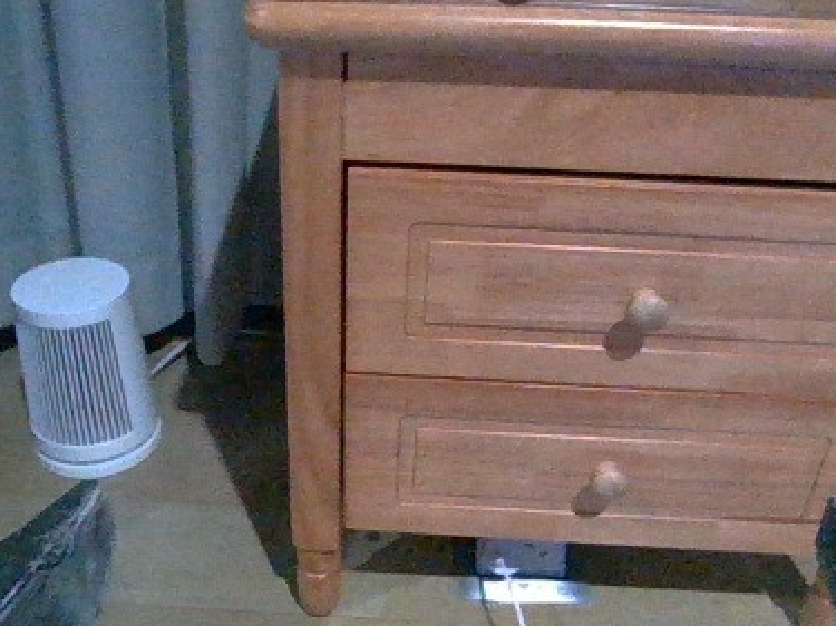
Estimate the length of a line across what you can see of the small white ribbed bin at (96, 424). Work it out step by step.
Real span ≈ 10.7 cm
Edges: (25, 380), (145, 354)
Span in pixels = √((145 − 25)² + (380 − 354)²) = 123 px
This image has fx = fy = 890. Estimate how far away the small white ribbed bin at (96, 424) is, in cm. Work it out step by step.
Distance from the camera = focal length × real span ÷ span in pixels = 890 × 10.7 ÷ 123 = 77.4 cm
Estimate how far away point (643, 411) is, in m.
0.590
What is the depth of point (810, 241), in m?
0.522
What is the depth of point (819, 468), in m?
0.609
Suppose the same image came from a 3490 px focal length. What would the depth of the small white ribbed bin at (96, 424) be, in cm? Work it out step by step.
Distance from the camera = focal length × real span ÷ span in pixels = 3490 × 10.7 ÷ 123 = 303.6 cm
